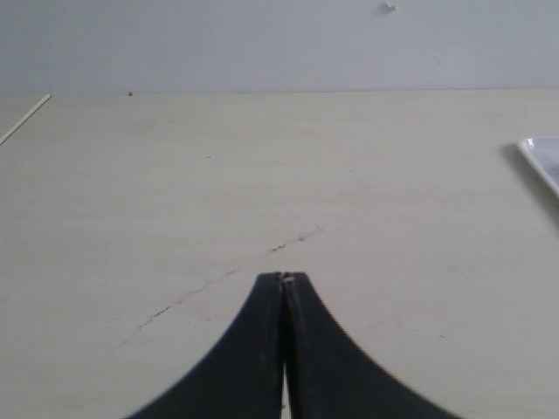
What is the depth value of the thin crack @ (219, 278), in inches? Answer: 13.9 inches
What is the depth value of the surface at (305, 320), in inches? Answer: 3.5 inches
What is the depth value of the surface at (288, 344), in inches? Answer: 3.7 inches
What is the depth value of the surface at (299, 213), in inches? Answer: 16.5 inches
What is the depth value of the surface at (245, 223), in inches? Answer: 16.1 inches
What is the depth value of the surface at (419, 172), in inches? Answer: 18.0 inches
